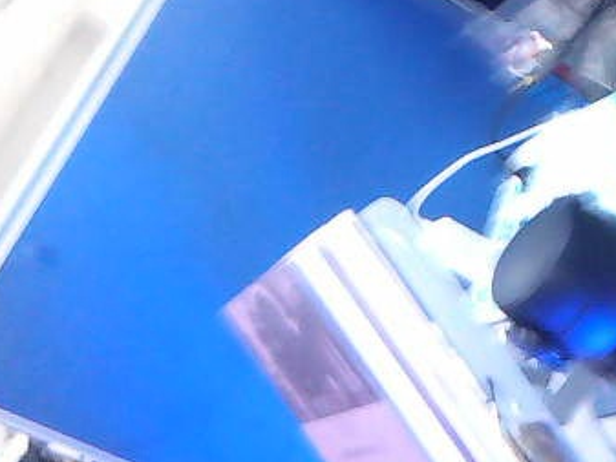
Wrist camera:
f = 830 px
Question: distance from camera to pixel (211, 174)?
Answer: That's 84.4 cm.

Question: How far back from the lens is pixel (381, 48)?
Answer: 90.2 cm.

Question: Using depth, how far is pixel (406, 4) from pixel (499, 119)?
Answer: About 16.8 cm apart.

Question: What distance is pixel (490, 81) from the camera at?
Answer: Its depth is about 92.8 cm.

